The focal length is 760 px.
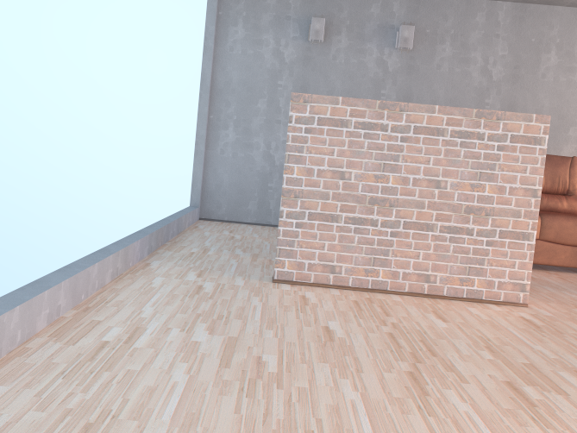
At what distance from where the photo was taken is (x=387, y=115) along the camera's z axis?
4.21 m

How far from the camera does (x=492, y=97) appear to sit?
7.85 meters

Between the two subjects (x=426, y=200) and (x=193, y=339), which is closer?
(x=193, y=339)

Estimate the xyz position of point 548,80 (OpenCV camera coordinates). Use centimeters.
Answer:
(261, -137, 784)

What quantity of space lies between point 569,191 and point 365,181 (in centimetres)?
333

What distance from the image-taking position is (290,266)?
427cm

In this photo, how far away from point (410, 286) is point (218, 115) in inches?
160

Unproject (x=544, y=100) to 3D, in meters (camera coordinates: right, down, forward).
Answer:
(2.57, -1.17, 7.85)

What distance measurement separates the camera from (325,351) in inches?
110

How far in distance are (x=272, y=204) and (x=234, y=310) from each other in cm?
456

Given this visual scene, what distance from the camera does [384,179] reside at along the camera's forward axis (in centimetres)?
424

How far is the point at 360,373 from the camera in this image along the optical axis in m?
2.55

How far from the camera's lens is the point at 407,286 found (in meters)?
4.28

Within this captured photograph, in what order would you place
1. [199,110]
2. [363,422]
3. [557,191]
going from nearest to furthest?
[363,422] → [557,191] → [199,110]

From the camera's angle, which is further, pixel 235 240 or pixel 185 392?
pixel 235 240

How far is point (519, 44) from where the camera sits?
25.6ft

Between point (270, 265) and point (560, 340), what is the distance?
2.02 m

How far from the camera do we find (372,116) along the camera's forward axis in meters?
4.21

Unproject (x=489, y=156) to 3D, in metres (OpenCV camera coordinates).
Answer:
(1.09, -0.33, 4.24)

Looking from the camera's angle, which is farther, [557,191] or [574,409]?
[557,191]

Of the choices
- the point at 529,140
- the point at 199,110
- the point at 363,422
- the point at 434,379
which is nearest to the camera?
the point at 363,422

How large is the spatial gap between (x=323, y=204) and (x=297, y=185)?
18 cm

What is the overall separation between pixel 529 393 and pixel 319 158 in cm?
202
